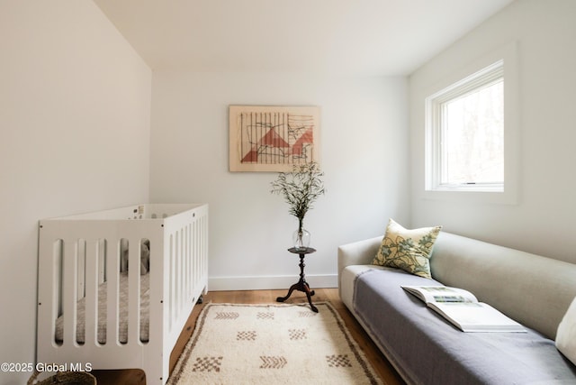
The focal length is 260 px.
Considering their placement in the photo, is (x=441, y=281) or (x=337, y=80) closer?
(x=441, y=281)

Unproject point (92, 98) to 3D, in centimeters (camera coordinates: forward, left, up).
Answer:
(168, 125, 60)

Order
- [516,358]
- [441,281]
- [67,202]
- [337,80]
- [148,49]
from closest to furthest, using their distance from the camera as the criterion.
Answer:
1. [516,358]
2. [67,202]
3. [441,281]
4. [148,49]
5. [337,80]

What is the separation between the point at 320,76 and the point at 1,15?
2300mm

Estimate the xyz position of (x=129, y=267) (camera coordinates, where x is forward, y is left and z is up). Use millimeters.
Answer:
(1251, 752, -354)

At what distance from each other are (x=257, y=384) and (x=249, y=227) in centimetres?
149

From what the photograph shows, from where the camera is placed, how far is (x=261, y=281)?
2684 mm

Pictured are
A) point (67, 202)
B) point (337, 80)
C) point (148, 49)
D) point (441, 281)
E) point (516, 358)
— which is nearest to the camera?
point (516, 358)

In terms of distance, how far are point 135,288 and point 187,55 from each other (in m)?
2.02

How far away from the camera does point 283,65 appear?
257 centimetres

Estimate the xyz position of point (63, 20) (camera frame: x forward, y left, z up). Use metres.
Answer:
(1.42, 1.21, 0.92)

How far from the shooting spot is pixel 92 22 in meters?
1.67

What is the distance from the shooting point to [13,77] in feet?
3.73

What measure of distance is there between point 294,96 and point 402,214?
1.69 metres

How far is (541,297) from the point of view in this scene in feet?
4.04

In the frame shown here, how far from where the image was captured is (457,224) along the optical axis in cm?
218

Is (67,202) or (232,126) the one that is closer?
(67,202)

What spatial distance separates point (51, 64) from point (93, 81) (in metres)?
0.35

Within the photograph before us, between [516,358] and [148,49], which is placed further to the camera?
[148,49]

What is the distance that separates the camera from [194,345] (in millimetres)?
1700

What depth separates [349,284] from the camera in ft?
6.86

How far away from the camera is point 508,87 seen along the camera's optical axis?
1.70 metres

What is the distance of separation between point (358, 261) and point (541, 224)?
120 cm
